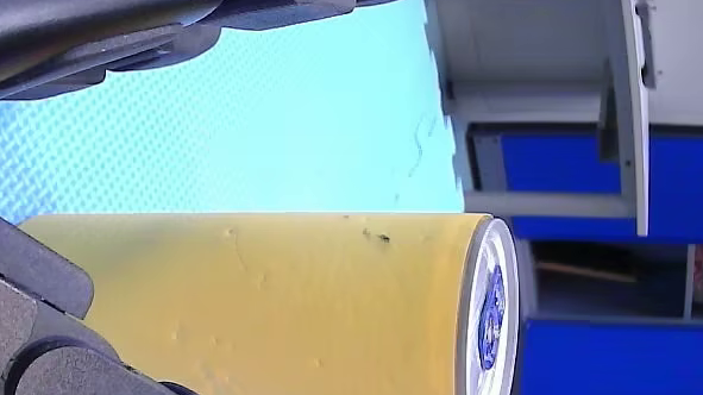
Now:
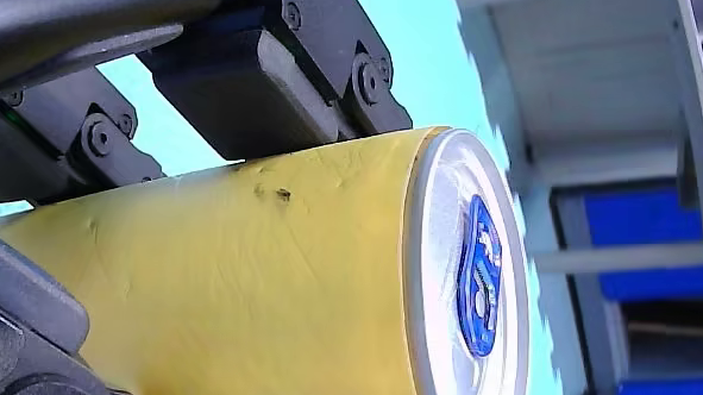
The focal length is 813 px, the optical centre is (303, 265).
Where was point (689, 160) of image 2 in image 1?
[612, 113]
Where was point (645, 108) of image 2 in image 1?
[570, 58]
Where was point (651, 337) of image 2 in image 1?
[562, 278]
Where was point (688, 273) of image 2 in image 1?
[602, 218]
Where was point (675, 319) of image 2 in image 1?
[586, 261]
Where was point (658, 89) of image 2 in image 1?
[585, 42]
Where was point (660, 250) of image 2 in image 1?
[577, 199]
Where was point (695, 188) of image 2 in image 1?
[615, 142]
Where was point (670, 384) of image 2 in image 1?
[579, 325]
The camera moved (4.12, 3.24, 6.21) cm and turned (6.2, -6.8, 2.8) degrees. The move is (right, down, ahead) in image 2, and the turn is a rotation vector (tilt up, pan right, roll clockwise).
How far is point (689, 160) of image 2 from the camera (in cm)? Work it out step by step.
In image 1: (612, 113)
Lens distortion: too large to triangulate
Depth ≈ 188.5 cm
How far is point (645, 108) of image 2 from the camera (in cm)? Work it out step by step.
In image 1: (570, 58)
Lens distortion: too large to triangulate
Depth ≈ 230.7 cm
